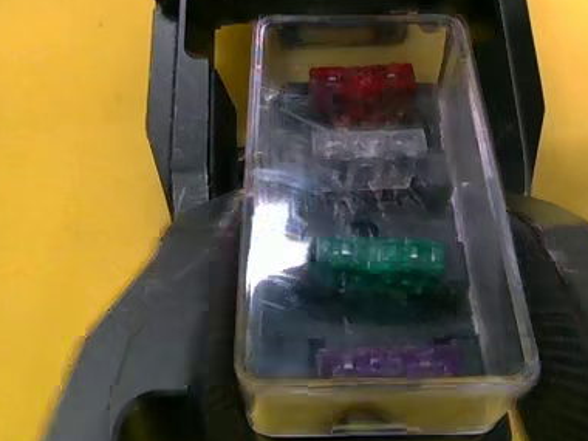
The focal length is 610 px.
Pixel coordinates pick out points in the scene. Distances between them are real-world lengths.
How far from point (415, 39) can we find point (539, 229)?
0.142ft

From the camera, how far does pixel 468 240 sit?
88 millimetres

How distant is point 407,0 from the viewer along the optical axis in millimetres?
128

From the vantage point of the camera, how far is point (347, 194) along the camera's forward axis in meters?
0.09

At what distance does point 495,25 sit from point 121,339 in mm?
94

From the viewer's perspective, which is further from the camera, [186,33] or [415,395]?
[186,33]

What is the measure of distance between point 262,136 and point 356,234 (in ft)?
0.08

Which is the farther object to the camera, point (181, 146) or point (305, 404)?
point (181, 146)

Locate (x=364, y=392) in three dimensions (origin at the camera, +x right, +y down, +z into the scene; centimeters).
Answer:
(0.8, 2.0, 7.3)

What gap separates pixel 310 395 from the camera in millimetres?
74

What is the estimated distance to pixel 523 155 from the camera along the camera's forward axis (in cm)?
11.2

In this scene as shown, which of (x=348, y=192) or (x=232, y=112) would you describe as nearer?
(x=348, y=192)

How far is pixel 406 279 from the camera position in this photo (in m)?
0.08

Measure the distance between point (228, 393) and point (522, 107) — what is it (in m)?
0.08

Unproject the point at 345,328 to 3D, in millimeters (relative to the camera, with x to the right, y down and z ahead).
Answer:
(7, 14, 81)

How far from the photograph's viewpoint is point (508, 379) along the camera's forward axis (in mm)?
72

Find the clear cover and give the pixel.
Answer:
[384,240]

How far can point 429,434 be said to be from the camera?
8.7 centimetres
